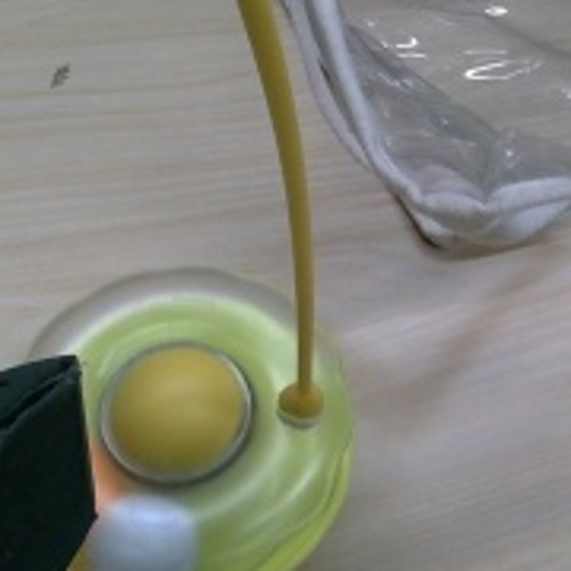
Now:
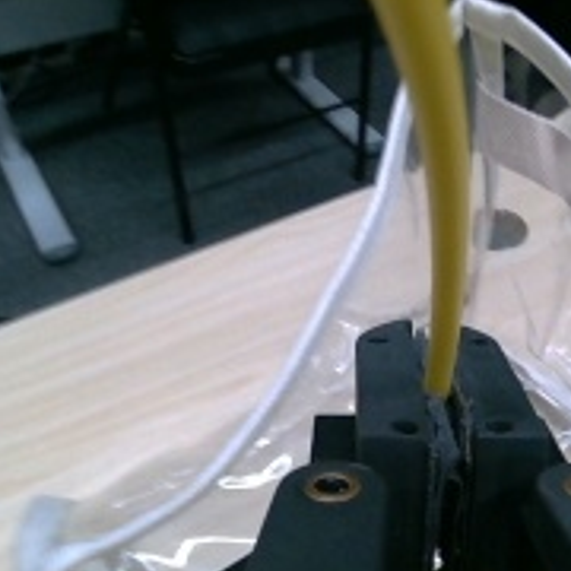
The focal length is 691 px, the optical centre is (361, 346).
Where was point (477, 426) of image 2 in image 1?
on the gripper
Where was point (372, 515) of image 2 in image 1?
on the gripper
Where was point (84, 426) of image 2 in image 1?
out of view
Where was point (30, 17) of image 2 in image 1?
out of view
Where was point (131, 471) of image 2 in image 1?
out of view
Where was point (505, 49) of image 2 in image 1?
out of view
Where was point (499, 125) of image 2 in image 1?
out of view
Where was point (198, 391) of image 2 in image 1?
out of view
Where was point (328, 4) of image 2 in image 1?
out of view
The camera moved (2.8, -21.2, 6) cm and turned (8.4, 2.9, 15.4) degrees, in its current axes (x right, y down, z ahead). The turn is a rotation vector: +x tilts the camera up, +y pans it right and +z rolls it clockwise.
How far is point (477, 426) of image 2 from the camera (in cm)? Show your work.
Match in image 1: it moves with the camera, so can't triangulate
Depth by eye ~ 8.3 cm
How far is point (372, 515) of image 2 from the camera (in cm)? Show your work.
Match in image 1: it moves with the camera, so can't triangulate
Depth by eye ~ 7.0 cm
